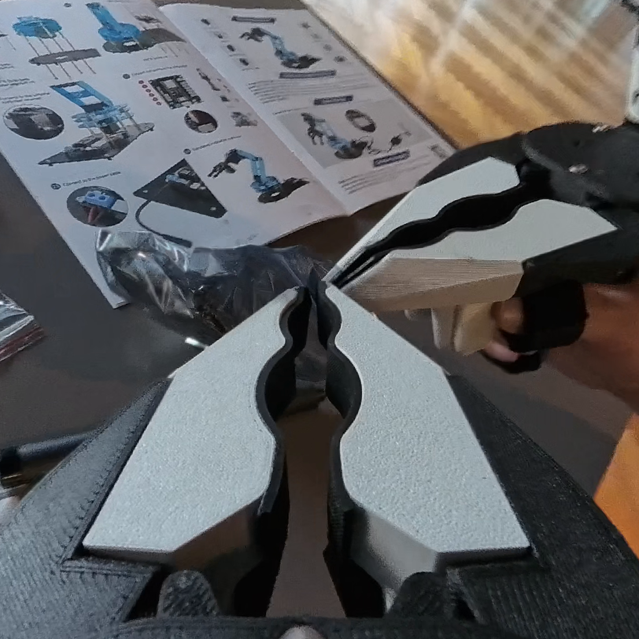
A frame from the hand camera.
direct distance the spot at x=551, y=321–the open instruction booklet at x=146, y=113: 12.8 in.
camera range to the open instruction booklet at x=146, y=113: 14.0 in.
the spot at x=336, y=7 depth: 133.8 in.
distance from the spot at x=70, y=574 to the spot at x=228, y=99: 16.0 in.
